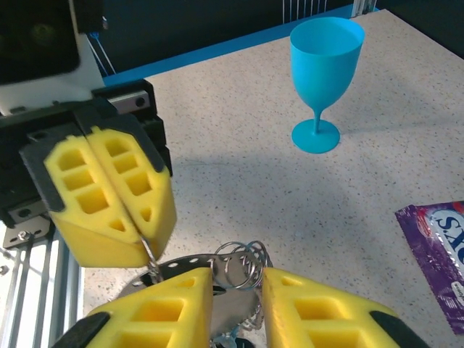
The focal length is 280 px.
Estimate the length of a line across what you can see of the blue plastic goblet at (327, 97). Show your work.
Physical size ≈ 18.2 cm
Edge pixels: (326, 17), (329, 151)
Size in pixels = sqrt((329 - 326)^2 + (151 - 17)^2) = 134 px
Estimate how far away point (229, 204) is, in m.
0.40
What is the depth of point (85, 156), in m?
0.13
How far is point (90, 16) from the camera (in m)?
0.12
